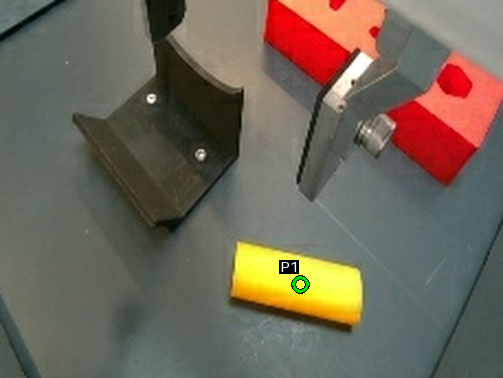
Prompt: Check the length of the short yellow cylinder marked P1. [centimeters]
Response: roughly 9.8cm

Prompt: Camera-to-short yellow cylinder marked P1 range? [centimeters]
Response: roughly 26.6cm

